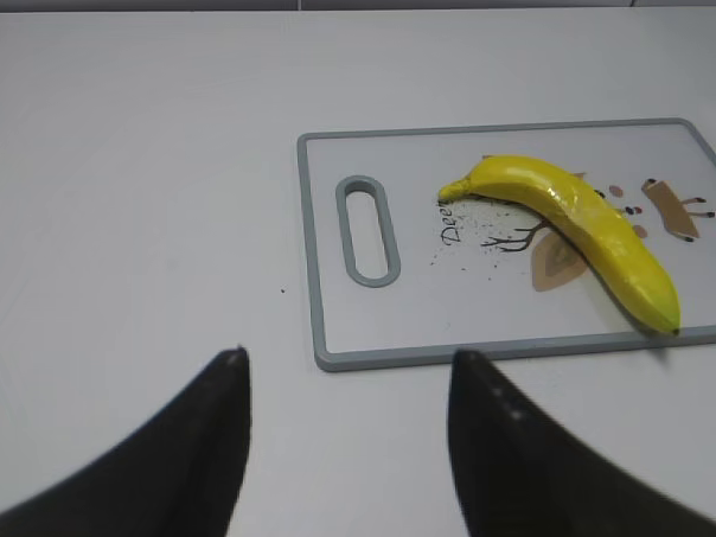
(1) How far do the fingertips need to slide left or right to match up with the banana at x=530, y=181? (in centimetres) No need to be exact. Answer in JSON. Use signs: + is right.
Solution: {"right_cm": 14}
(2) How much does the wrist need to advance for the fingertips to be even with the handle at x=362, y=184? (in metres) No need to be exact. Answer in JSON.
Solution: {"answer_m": 0.37}
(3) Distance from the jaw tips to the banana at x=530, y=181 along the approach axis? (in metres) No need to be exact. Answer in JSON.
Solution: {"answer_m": 0.33}
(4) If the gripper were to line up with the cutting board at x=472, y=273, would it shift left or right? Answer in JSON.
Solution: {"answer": "right"}
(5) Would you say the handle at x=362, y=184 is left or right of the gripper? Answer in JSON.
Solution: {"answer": "right"}
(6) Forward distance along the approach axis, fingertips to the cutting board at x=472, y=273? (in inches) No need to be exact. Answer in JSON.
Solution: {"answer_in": 11}
